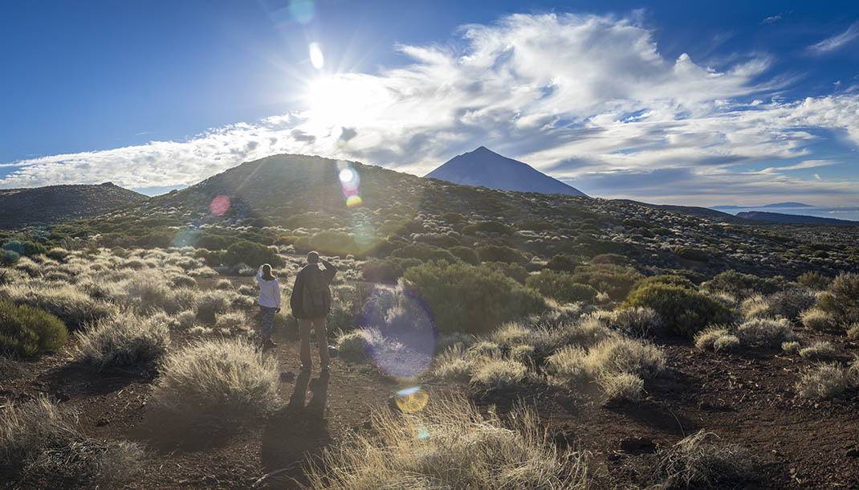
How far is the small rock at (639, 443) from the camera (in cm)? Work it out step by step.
Edge pixels: (618, 446), (656, 445)
Physical size: about 39.6 cm
Apparent size = sqrt((656 - 618)^2 + (446 - 445)^2) = 38 px
Focal length: about 400 px
Depth = focal length * physical size / apparent size = 400 * 39.6 / 38 = 416.8 cm
